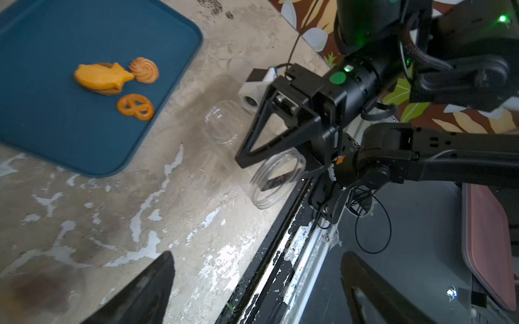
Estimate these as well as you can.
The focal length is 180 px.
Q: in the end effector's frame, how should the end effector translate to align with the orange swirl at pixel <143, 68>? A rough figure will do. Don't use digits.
eighteen centimetres to the left, then eight centimetres up
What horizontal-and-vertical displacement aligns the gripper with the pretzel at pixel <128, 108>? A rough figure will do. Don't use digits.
nineteen centimetres to the left, then three centimetres up
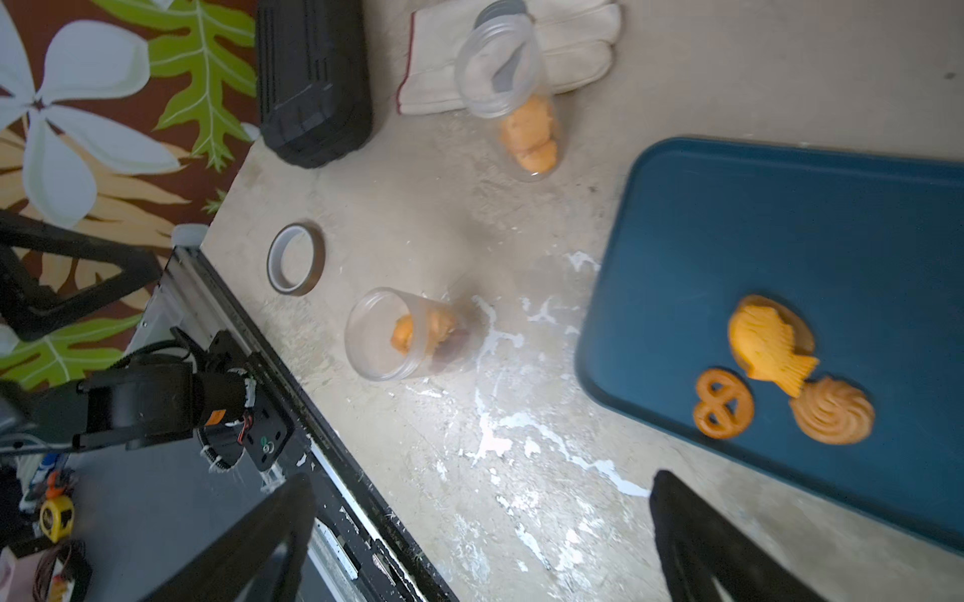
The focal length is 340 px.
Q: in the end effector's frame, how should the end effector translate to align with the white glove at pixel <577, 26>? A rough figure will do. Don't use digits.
nine centimetres to the right, then sixteen centimetres up
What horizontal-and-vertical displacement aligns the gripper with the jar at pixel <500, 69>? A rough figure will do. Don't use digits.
one centimetre to the right, then twelve centimetres up
